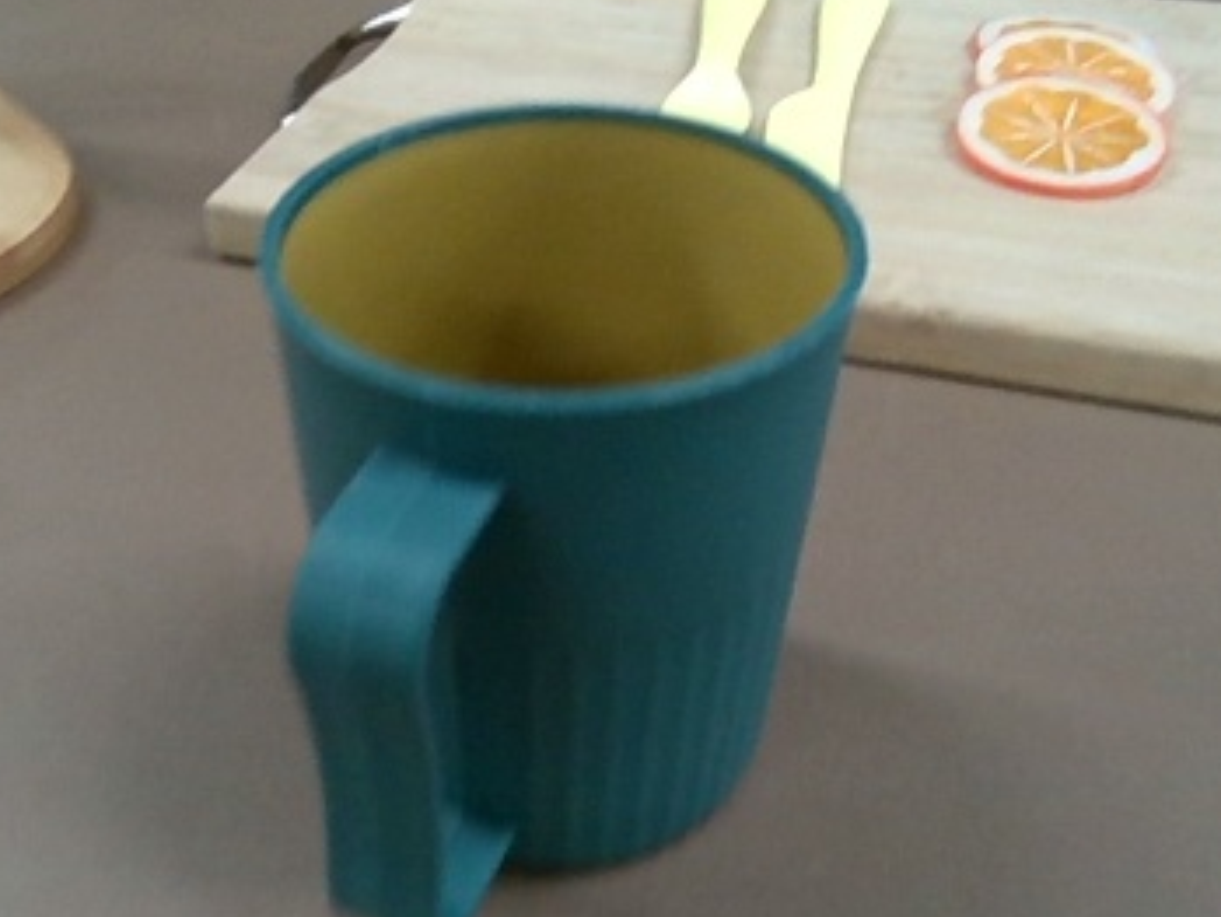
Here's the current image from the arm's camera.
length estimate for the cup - 121 mm.
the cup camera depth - 233 mm.
